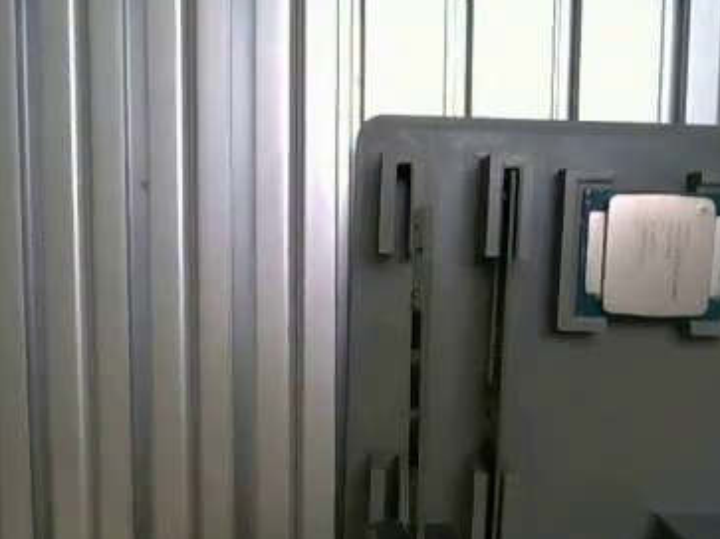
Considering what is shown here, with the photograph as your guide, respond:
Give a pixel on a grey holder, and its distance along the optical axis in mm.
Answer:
[645, 431], 287 mm

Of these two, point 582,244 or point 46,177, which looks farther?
point 46,177

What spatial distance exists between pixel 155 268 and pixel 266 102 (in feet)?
0.25

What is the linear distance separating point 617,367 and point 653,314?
1.01 inches

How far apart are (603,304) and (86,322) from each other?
7.53 inches

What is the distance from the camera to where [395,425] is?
11.29 inches

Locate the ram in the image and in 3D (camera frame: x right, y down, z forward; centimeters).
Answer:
[417,361], at (2.1, 3.4, 28.5)

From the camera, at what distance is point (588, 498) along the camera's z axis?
28.8 centimetres

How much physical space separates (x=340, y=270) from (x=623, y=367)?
111mm

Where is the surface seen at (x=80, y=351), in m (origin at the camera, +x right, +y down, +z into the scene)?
(-0.107, 0.032, 0.295)

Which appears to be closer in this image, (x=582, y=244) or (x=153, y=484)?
(x=582, y=244)

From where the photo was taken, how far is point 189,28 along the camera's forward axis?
29.4 cm

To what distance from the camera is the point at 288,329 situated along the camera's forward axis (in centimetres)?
29.5

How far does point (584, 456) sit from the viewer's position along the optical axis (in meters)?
0.29

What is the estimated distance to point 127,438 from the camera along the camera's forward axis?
0.29 m

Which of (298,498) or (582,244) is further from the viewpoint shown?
(298,498)

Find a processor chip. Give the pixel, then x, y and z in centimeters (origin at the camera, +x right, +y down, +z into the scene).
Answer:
(655, 256), at (10.2, -0.4, 27.2)

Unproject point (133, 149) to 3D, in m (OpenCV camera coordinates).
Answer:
(-0.085, -0.045, 0.296)

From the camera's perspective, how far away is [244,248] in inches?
11.65

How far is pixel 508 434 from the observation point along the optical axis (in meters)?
0.29
